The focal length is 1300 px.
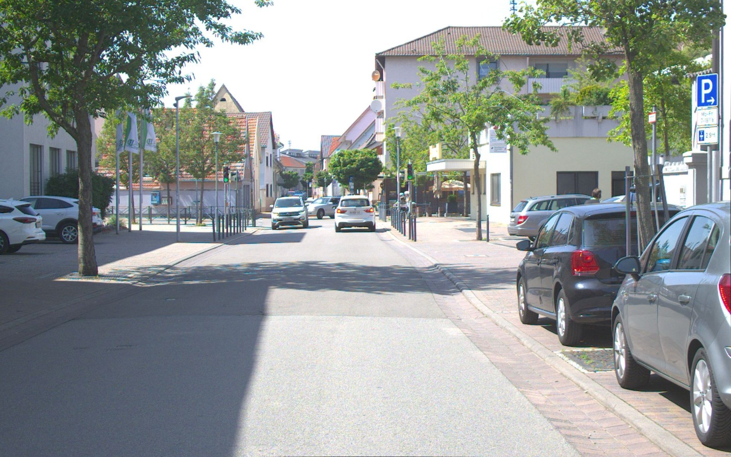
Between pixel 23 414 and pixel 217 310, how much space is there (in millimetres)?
8016

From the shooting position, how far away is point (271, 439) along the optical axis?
8.84 metres

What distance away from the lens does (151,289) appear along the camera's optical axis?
23274 millimetres

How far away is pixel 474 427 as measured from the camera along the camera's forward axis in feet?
30.4

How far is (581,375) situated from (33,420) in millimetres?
4713

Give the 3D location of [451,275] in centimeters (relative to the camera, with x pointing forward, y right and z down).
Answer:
(2523, 170, 100)

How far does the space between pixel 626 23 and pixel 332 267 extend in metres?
15.5

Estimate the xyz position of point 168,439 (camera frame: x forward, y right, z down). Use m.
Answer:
(9.02, -1.35, 1.48)

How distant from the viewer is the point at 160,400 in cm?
1065

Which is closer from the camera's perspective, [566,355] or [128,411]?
[128,411]

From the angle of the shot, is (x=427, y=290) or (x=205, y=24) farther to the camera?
(x=205, y=24)

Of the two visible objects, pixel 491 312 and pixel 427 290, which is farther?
pixel 427 290

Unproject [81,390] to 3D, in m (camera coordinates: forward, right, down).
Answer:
(11.44, -2.47, 1.45)

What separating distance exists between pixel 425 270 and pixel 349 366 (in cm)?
1364

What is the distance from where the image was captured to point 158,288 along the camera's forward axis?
2347 cm

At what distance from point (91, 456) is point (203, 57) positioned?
19286 mm

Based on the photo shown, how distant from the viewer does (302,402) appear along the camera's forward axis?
10318 mm

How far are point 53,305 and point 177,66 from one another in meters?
9.42

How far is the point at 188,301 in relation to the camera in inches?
785

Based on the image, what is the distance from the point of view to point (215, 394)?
1074 centimetres

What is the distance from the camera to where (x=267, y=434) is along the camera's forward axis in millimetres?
9043

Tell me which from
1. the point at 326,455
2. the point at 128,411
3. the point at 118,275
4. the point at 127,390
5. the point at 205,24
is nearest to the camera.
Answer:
the point at 326,455

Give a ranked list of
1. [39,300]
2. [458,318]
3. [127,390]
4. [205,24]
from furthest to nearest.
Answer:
1. [205,24]
2. [39,300]
3. [458,318]
4. [127,390]
